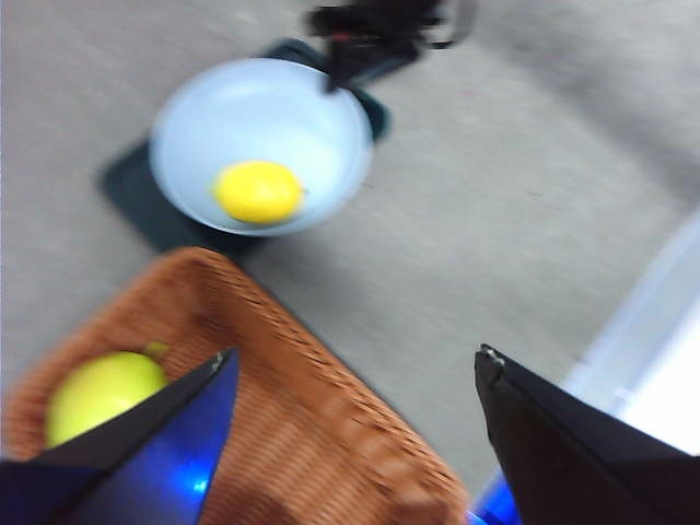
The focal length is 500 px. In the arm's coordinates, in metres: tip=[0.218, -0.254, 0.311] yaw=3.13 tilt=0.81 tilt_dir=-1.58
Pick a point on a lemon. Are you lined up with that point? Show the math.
Lemon: at (259, 191)
Going straight down, the gripper lands at: (360, 465)
Offset right in the image: about -0.088 m
Offset up in the image: about 0.216 m
Image right, in the arm's axes = (cos(yaw), sin(yaw)) = (cos(3.13), sin(3.13)) = (-1.000, 0.012)
Image up, in the arm's axes = (-sin(yaw), cos(yaw)) = (-0.012, -1.000)
Move = offset right * image right + offset up * image up = -0.088 * (-1.000, 0.012) + 0.216 * (-0.012, -1.000) = (0.085, -0.217) m
Goal = tip + move = (0.218, -0.254) + (0.085, -0.217) = (0.303, -0.471) m
Distance to move = sqrt(0.085^2 + (-0.217)^2) = 0.233 m
Lined up (within 0.02 m)? 0.233 >= 0.02, so no
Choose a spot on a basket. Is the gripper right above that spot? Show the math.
Basket: at (286, 416)
Going straight down, the gripper lands at: (360, 465)
Offset right in the image: about -0.061 m
Offset up in the image: about 0.037 m
Image right, in the arm's axes = (cos(yaw), sin(yaw)) = (cos(3.13), sin(3.13)) = (-1.000, 0.012)
Image up, in the arm's axes = (-sin(yaw), cos(yaw)) = (-0.012, -1.000)
Move = offset right * image right + offset up * image up = -0.061 * (-1.000, 0.012) + 0.037 * (-0.012, -1.000) = (0.061, -0.038) m
Goal = tip + move = (0.218, -0.254) + (0.061, -0.038) = (0.279, -0.292) m
Distance to move = sqrt(0.061^2 + (-0.038)^2) = 0.072 m
Lined up (within 0.02 m)? 0.072 >= 0.02, so no
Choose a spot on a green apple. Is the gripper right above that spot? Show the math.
Green apple: at (100, 392)
Going straight down, the gripper lands at: (360, 465)
Offset right in the image: about -0.177 m
Offset up in the image: about 0.042 m
Image right, in the arm's axes = (cos(yaw), sin(yaw)) = (cos(3.13), sin(3.13)) = (-1.000, 0.012)
Image up, in the arm's axes = (-sin(yaw), cos(yaw)) = (-0.012, -1.000)
Move = offset right * image right + offset up * image up = -0.177 * (-1.000, 0.012) + 0.042 * (-0.012, -1.000) = (0.176, -0.044) m
Goal = tip + move = (0.218, -0.254) + (0.176, -0.044) = (0.394, -0.298) m
Distance to move = sqrt(0.176^2 + (-0.044)^2) = 0.181 m
Lined up (within 0.02 m)? 0.181 >= 0.02, so no
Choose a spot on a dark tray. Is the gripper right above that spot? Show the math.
Dark tray: at (132, 197)
Going straight down, the gripper lands at: (360, 465)
Offset right in the image: about -0.225 m
Offset up in the image: about 0.246 m
Image right, in the arm's axes = (cos(yaw), sin(yaw)) = (cos(3.13), sin(3.13)) = (-1.000, 0.012)
Image up, in the arm's axes = (-sin(yaw), cos(yaw)) = (-0.012, -1.000)
Move = offset right * image right + offset up * image up = -0.225 * (-1.000, 0.012) + 0.246 * (-0.012, -1.000) = (0.222, -0.249) m
Goal = tip + move = (0.218, -0.254) + (0.222, -0.249) = (0.440, -0.503) m
Distance to move = sqrt(0.222^2 + (-0.249)^2) = 0.334 m
Lined up (within 0.02 m)? 0.334 >= 0.02, so no
